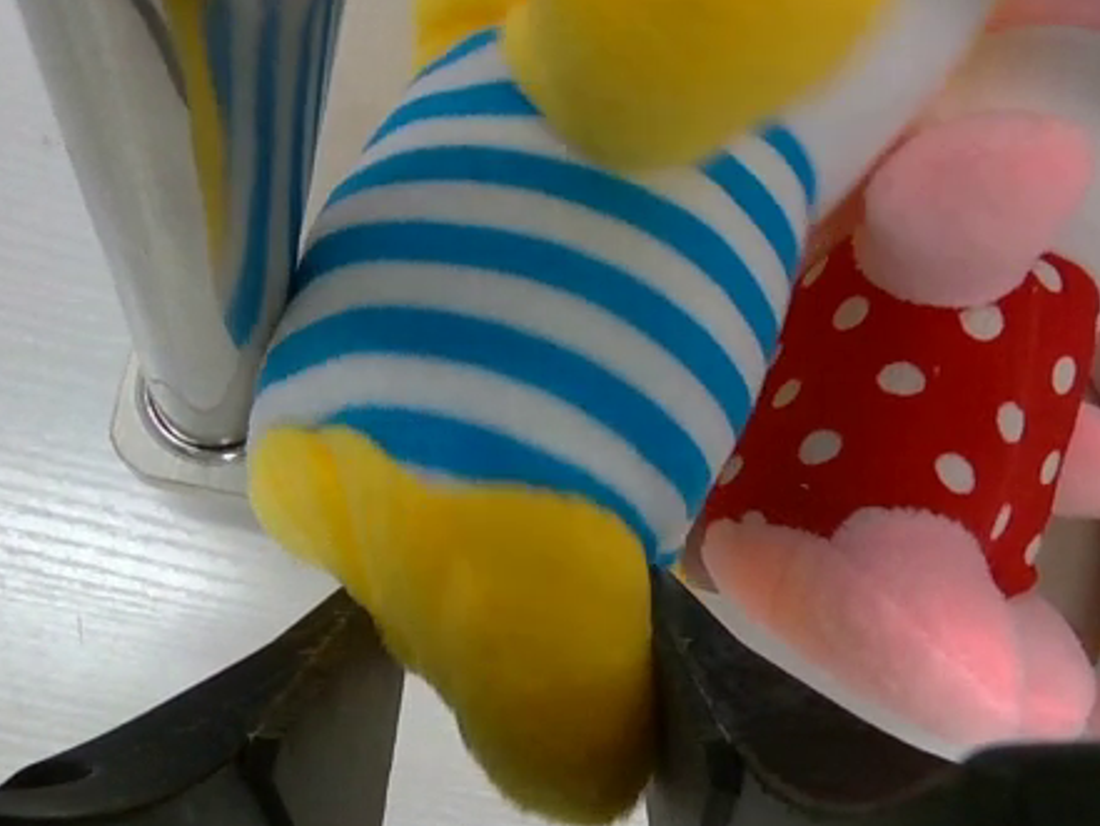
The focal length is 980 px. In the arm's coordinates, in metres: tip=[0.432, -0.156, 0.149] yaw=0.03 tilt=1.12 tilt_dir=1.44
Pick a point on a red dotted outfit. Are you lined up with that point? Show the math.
Red dotted outfit: at (899, 403)
Going straight down, the gripper lands at: (514, 584)
Gap right in the picture ~ 0.070 m
Gap up in the picture ~ 0.033 m
Picture right, in the arm's axes = (cos(yaw), sin(yaw)) = (cos(0.03), sin(0.03)) = (1.000, 0.030)
Picture up, in the arm's axes = (-sin(yaw), cos(yaw)) = (-0.030, 1.000)
Move = gap right * picture right + gap up * picture up = 0.070 * (1.000, 0.030) + 0.033 * (-0.030, 1.000) = (0.069, 0.035) m
New position = tip + move = (0.432, -0.156) + (0.069, 0.035) = (0.501, -0.121) m
Length of the move = sqrt(0.069**2 + 0.035**2) = 0.077 m
Lined up (within 0.02 m)? 0.077 >= 0.02, so no
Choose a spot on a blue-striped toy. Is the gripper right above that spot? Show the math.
Blue-striped toy: at (677, 53)
Going straight down, the gripper lands at: (514, 584)
Gap right in the picture ~ 0.003 m
Gap up in the picture ~ 0.052 m
Picture right, in the arm's axes = (cos(yaw), sin(yaw)) = (cos(0.03), sin(0.03)) = (1.000, 0.030)
Picture up, in the arm's axes = (-sin(yaw), cos(yaw)) = (-0.030, 1.000)
Move = gap right * picture right + gap up * picture up = 0.003 * (1.000, 0.030) + 0.052 * (-0.030, 1.000) = (0.001, 0.052) m
New position = tip + move = (0.432, -0.156) + (0.001, 0.052) = (0.433, -0.104) m
Length of the move = sqrt(0.001**2 + 0.052**2) = 0.052 m
Lined up (within 0.02 m)? 0.052 >= 0.02, so no
